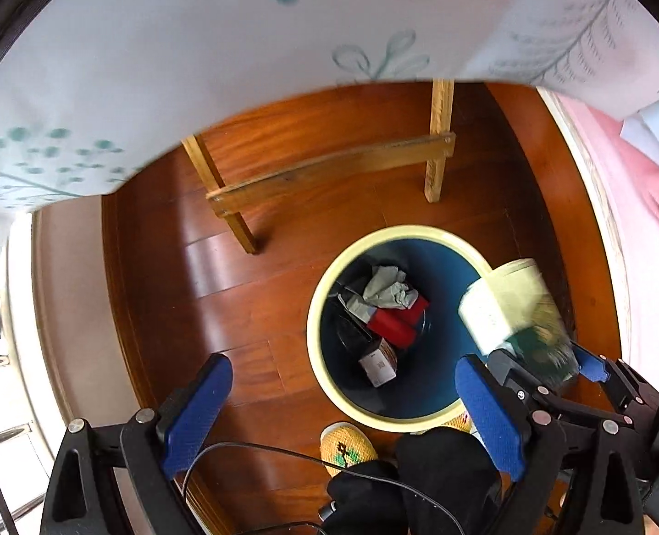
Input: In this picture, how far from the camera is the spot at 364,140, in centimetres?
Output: 58.7
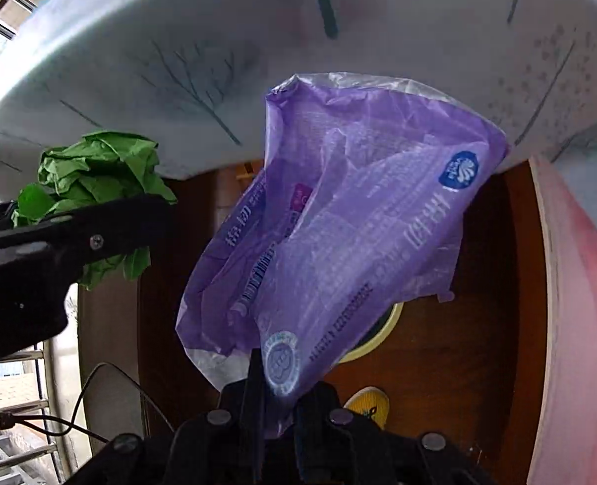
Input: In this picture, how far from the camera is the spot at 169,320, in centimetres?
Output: 77.4
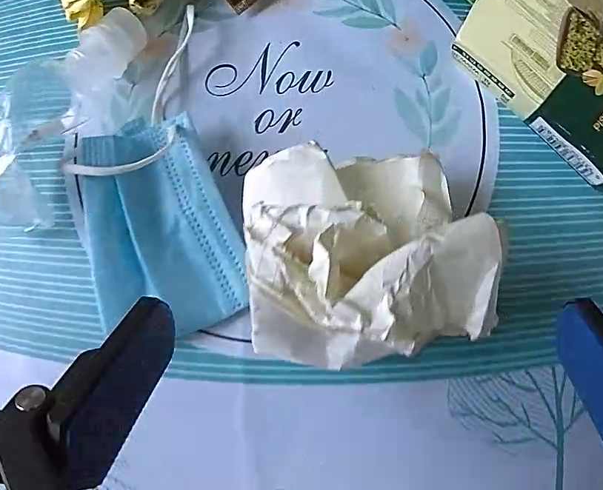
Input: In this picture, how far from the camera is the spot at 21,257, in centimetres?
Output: 19.8
